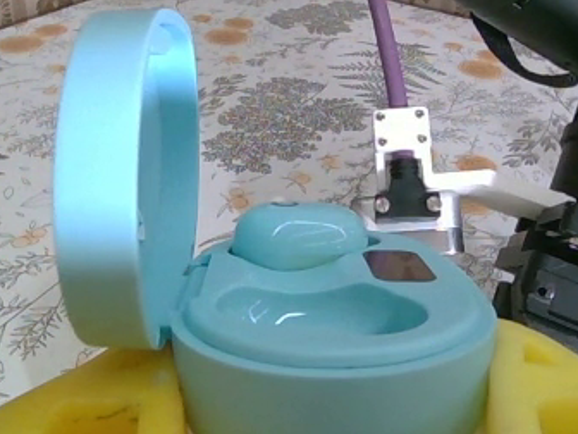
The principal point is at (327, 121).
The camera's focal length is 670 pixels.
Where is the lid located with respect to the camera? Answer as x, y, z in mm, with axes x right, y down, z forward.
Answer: -20, -1, 69
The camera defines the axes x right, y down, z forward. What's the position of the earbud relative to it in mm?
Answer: -7, 15, 90
